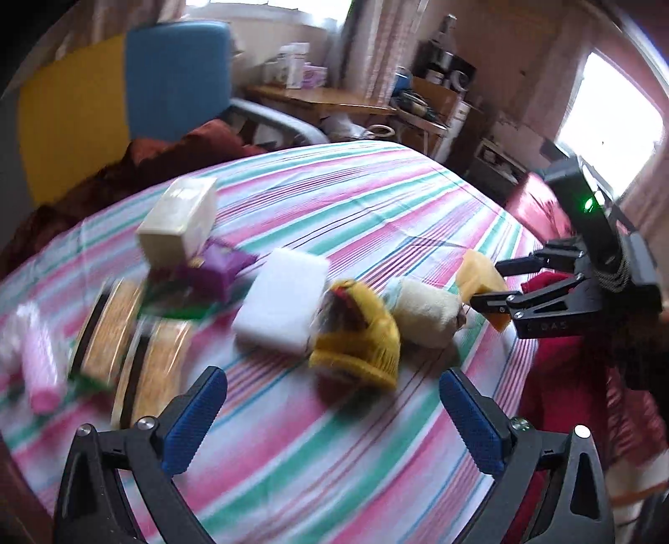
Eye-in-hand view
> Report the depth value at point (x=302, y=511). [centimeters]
About 11.7 centimeters.
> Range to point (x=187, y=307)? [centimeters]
19.5 centimeters or so.
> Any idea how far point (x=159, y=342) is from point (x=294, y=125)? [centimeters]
Just about 62.8 centimeters.
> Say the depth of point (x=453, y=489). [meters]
The camera is 0.136 meters from point (x=453, y=489).
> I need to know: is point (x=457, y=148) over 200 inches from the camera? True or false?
False.
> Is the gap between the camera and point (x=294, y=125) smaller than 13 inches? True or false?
False.
